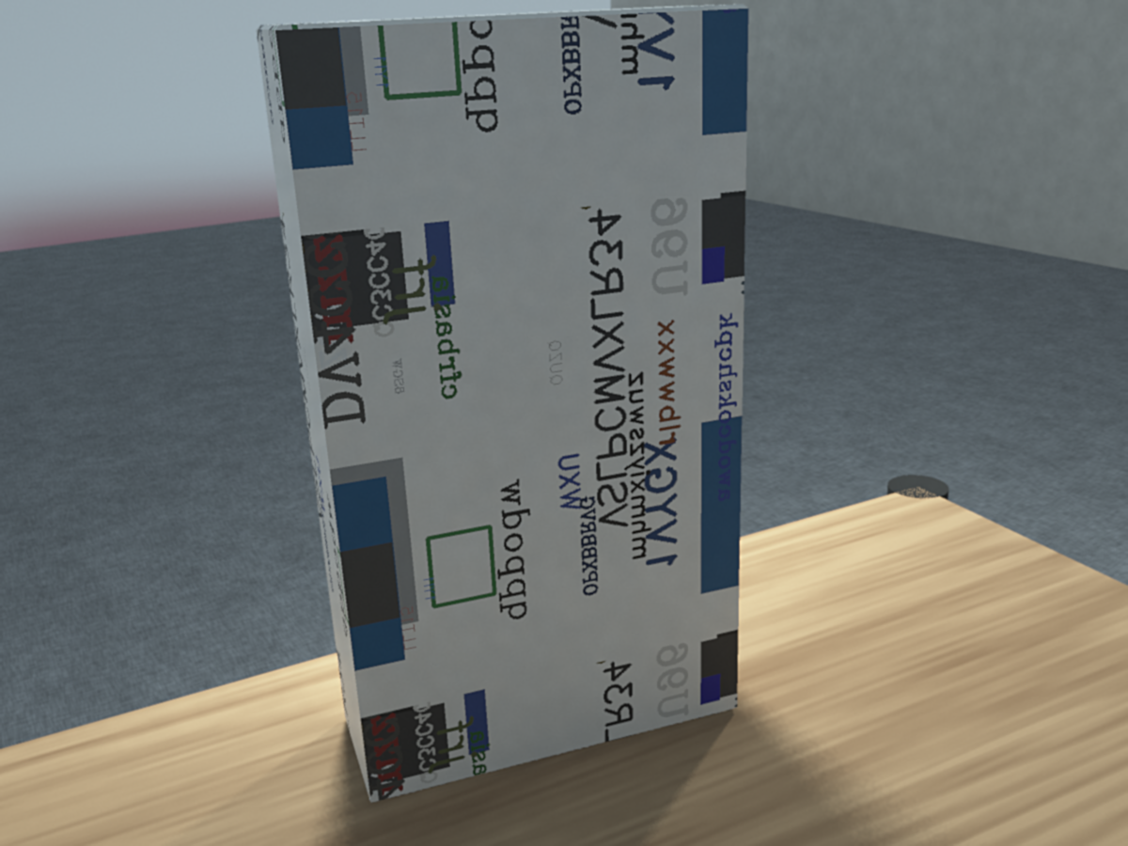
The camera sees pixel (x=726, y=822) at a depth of 24.0 centimetres.
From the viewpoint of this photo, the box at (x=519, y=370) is 22.8 centimetres away.
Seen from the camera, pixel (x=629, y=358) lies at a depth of 23.6 centimetres.
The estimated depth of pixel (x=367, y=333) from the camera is 21.5 centimetres.
